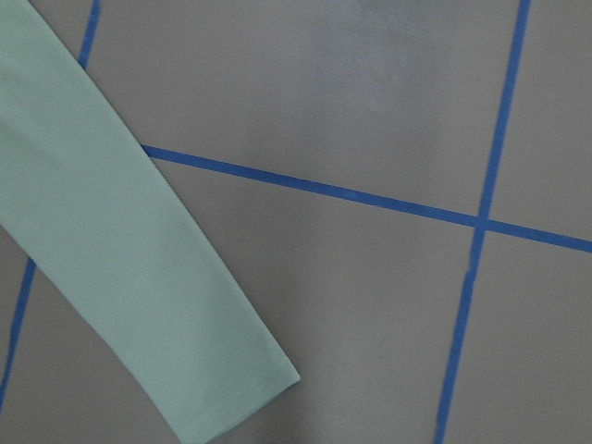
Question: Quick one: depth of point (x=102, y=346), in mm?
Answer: roughly 398 mm

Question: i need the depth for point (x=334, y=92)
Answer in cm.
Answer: roughly 40.1 cm

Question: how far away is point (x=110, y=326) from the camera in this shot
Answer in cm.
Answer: roughly 39.9 cm

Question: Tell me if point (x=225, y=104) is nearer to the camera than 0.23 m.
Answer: no

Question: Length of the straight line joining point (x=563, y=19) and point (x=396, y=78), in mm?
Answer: roughly 164 mm

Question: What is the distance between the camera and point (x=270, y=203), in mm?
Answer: roughly 398 mm

